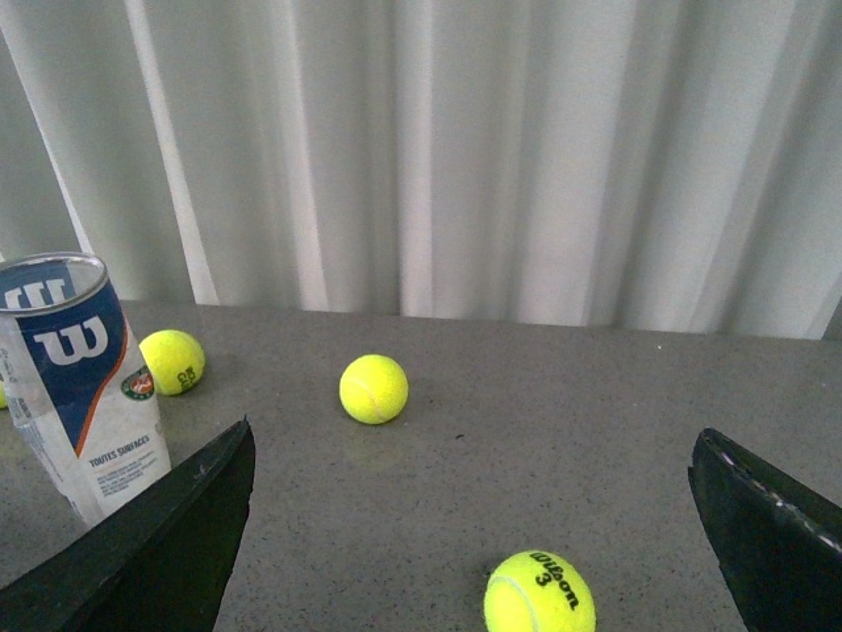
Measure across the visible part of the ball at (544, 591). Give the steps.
True span: about 6.1 cm
Endpoints: (487, 591), (588, 591)
Span in the image = 588 - 487 = 101 px
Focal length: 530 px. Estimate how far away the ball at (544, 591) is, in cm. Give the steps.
Depth = focal length * true span / span in the image = 530 * 6.1 / 101 = 32.0 cm
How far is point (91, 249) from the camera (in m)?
0.697
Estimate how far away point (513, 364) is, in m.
0.625
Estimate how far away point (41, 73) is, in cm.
58.0
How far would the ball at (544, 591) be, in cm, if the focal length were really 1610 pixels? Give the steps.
Depth = focal length * true span / span in the image = 1610 * 6.1 / 101 = 97.2 cm
